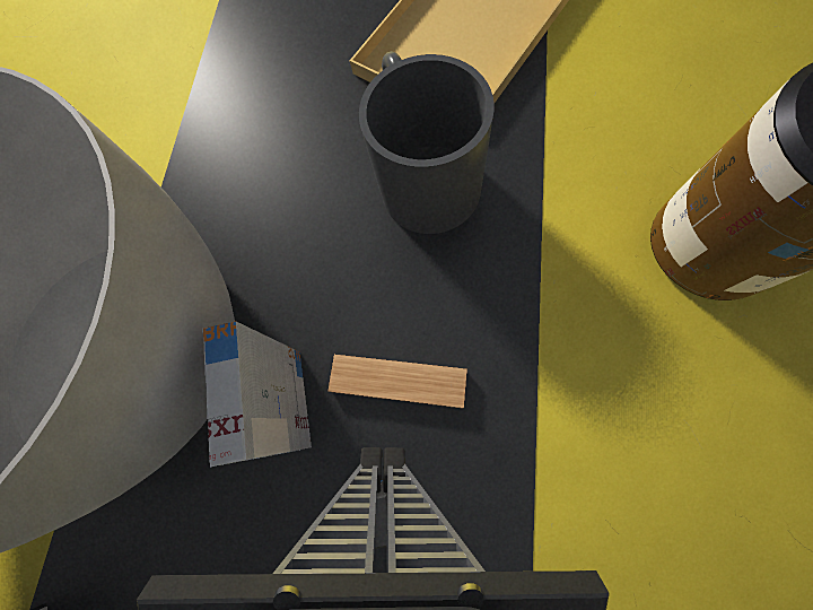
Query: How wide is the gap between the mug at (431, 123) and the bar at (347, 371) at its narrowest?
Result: 3.5 in
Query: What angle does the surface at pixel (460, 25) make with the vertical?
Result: 90 deg
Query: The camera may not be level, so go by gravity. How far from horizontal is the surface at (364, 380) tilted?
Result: 0 deg
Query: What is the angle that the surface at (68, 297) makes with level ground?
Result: 0 deg
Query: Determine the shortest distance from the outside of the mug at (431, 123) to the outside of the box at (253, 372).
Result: 4.2 in
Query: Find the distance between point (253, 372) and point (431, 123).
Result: 7.5 in
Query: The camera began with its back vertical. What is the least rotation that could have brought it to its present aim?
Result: 73 deg
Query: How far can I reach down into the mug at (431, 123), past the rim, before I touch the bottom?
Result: 2.8 in
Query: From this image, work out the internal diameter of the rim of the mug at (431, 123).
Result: 2.5 in
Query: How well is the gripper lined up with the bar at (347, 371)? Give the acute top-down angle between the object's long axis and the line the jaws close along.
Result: 7 deg
